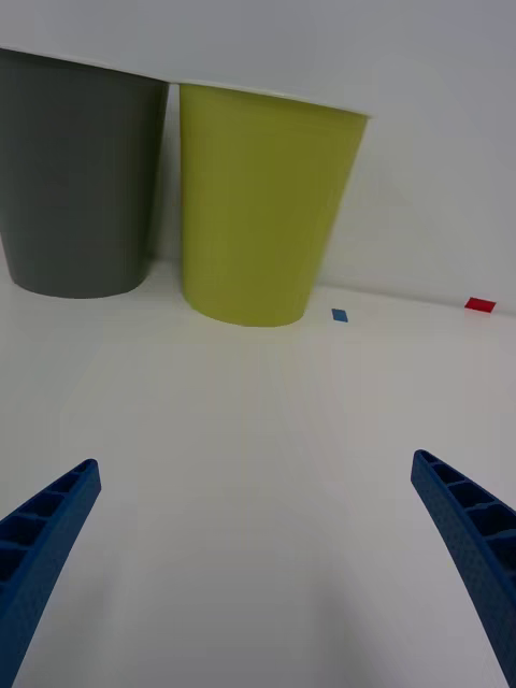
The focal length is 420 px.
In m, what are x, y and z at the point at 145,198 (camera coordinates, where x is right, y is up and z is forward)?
(-0.124, 0.165, 0.472)

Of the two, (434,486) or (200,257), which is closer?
(434,486)

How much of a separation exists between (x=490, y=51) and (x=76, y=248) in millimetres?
529

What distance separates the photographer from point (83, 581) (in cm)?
20.8

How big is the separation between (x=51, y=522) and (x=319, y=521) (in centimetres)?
19.0

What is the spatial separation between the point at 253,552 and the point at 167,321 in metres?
0.284

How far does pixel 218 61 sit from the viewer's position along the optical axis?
19.63 inches

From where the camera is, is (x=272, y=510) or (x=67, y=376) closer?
(x=272, y=510)

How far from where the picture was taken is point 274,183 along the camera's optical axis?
1.305 ft

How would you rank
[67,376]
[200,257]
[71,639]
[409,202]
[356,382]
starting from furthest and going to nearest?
[409,202]
[200,257]
[356,382]
[67,376]
[71,639]

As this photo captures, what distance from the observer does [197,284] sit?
0.484 m

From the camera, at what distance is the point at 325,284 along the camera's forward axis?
2.150 feet

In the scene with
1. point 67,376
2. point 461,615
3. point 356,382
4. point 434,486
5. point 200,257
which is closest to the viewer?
point 434,486

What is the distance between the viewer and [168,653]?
18.7 centimetres

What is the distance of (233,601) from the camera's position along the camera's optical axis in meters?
0.211

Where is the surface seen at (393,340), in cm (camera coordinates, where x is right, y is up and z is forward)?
(16.9, 0.6, 51.8)

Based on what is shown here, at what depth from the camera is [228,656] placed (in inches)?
7.46

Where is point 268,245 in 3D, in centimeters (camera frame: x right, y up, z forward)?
(1.2, 10.2, 43.4)

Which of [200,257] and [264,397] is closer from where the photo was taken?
[264,397]

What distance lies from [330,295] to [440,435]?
30.7cm

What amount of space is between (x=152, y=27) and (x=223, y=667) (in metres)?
0.600

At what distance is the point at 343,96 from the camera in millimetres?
518

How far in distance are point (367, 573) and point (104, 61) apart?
1.931ft
